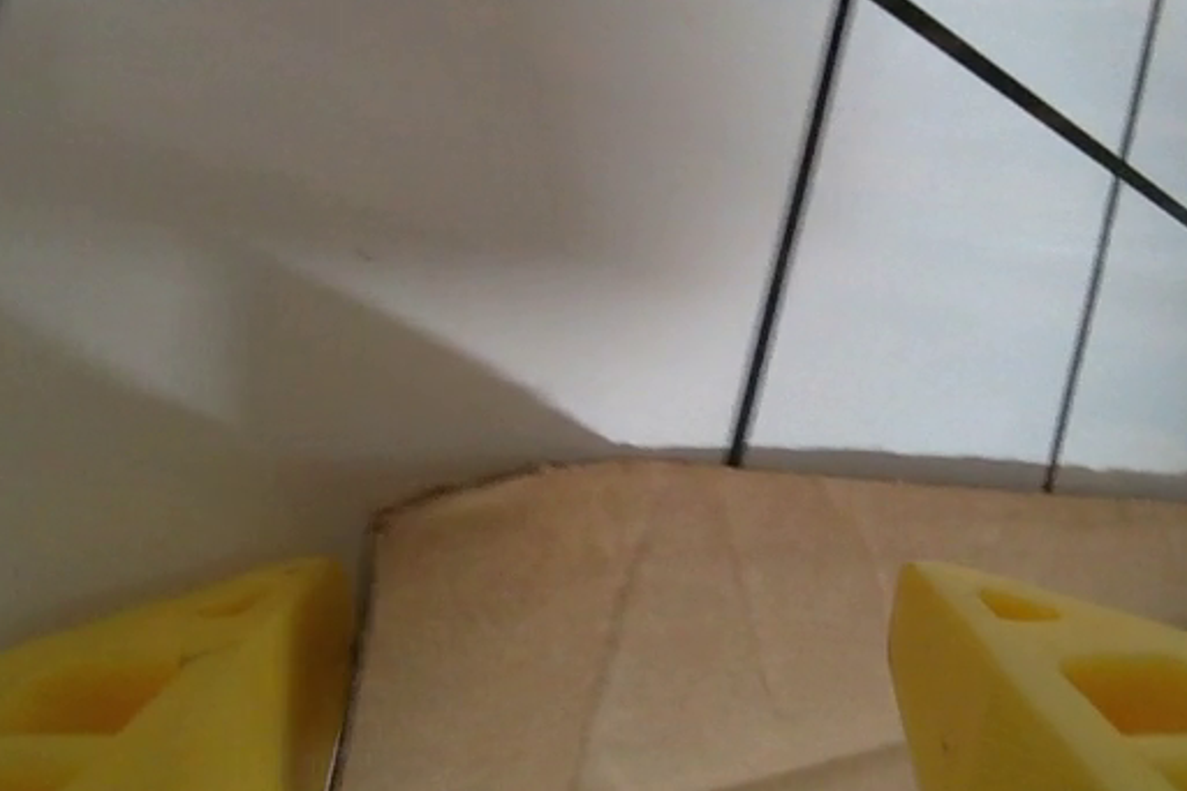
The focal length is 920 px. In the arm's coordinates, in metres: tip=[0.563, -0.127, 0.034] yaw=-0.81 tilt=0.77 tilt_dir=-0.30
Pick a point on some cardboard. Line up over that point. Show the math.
Cardboard: pixel (649, 641)
Spot straight below the gripper: (520, 549)
Gap right in the image ≈ 0.020 m
Gap up in the image ≈ -0.018 m
Image right, in the arm's axes = (cos(yaw), sin(yaw)) = (cos(-0.81), sin(-0.81)) = (0.689, -0.724)
Image up, in the arm's axes = (-sin(yaw), cos(yaw)) = (0.724, 0.689)
Move = gap right × image right + gap up × image up = 0.020 × (0.689, -0.724) + (-0.018) × (0.724, 0.689) = (0.001, -0.027) m
Target = tip + move = (0.563, -0.127) + (0.001, -0.027) = (0.564, -0.154) m
Distance to move = √(0.001² + (-0.027)²) = 0.027 m
Lined up before the move (within 0.02 m)? 0.027 ≥ 0.02, so no
